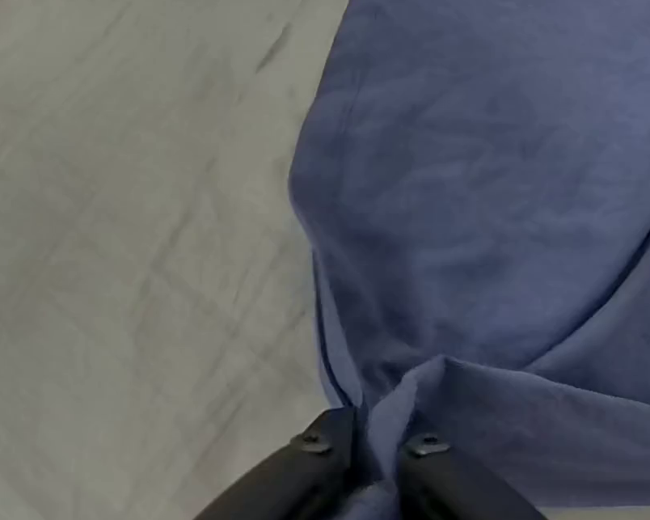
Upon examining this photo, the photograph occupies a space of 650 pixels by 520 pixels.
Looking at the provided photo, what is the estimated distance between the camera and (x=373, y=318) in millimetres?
147

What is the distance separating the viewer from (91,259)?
169 mm

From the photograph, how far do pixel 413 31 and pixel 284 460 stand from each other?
8.49 inches

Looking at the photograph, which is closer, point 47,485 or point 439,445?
point 439,445

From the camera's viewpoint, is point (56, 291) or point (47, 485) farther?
point (56, 291)

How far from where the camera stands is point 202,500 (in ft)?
0.423

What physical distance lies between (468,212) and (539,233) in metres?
0.028

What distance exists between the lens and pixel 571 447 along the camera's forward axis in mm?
120

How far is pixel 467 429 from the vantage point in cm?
12.5

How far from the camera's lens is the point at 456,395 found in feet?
0.408

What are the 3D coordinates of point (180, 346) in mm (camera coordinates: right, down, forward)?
(-50, 30, 152)

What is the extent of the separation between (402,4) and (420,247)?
16.0cm

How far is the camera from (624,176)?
167 millimetres

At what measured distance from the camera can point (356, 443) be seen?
9.8 cm

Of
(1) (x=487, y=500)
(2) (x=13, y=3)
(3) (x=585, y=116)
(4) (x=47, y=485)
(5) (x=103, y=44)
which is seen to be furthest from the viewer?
(2) (x=13, y=3)

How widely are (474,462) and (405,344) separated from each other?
6.2cm

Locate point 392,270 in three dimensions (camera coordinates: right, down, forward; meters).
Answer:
(0.023, 0.004, 0.155)

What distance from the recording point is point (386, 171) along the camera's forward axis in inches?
6.96

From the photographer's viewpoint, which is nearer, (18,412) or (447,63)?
(18,412)

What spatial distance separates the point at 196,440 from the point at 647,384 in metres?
0.151

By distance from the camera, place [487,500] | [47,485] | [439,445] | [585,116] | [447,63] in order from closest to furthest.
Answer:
[487,500] → [439,445] → [47,485] → [585,116] → [447,63]

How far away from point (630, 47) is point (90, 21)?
0.340 meters

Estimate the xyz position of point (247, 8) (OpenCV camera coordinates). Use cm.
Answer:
(-4.8, -14.4, 23.7)
